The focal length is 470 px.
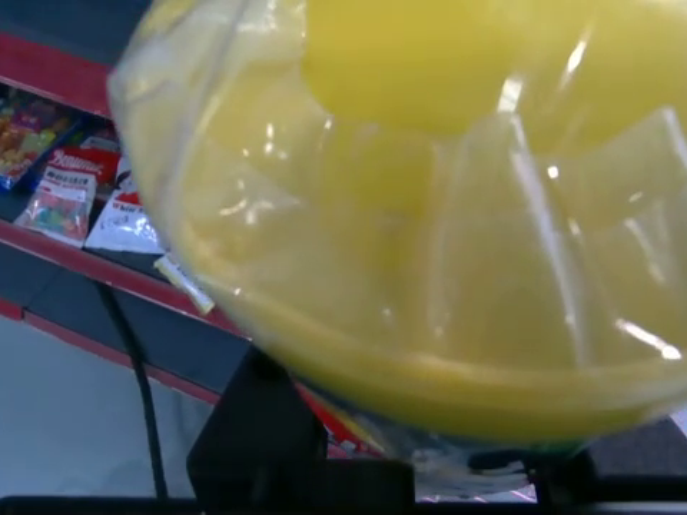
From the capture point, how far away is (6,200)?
833 mm

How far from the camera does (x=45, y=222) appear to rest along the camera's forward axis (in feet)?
2.630

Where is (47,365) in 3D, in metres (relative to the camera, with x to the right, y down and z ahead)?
(-0.712, 0.263, 1.205)

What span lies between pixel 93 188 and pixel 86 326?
1.564 feet

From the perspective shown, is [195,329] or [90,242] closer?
[90,242]

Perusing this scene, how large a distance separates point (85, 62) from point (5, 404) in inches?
43.66

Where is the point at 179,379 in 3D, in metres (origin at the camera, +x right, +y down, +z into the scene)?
(-0.357, 0.271, 1.072)

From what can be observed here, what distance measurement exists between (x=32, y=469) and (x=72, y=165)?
0.716 meters

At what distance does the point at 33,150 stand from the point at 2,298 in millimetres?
513

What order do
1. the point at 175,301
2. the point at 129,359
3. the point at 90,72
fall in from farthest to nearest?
the point at 129,359, the point at 175,301, the point at 90,72

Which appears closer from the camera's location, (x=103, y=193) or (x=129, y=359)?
(x=103, y=193)

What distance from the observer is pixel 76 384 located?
1.179 m

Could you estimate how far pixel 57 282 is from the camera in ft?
3.947

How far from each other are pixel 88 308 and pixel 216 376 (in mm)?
367

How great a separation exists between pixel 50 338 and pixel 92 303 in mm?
175

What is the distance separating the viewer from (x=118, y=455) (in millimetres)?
1099

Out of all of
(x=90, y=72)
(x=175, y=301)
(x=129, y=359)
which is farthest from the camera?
(x=129, y=359)

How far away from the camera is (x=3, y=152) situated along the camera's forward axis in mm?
856

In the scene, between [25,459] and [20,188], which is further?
[25,459]

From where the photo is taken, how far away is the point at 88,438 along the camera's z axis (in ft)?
3.673

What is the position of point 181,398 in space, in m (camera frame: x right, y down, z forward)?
(-0.377, 0.333, 1.141)

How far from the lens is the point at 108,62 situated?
0.359 metres

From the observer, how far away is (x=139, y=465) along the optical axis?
1.085m
